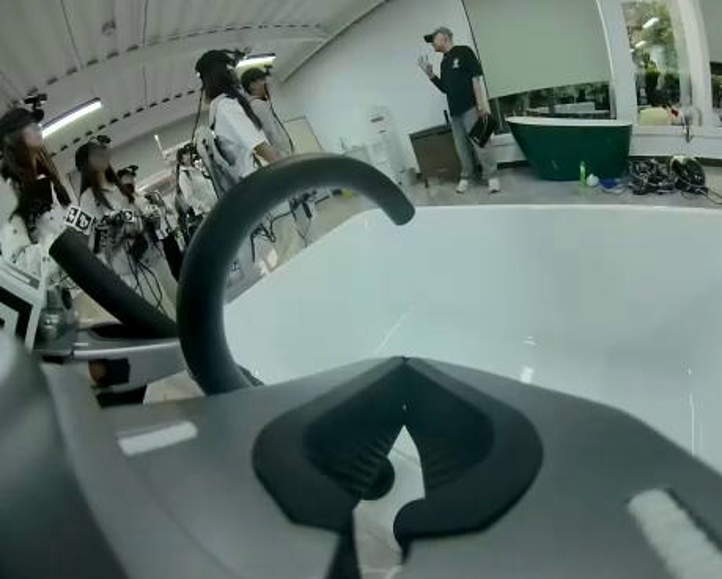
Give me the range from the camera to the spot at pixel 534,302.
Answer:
about 0.63m
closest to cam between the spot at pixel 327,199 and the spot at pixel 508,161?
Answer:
the spot at pixel 508,161
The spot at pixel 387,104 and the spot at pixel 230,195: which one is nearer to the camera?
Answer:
the spot at pixel 230,195
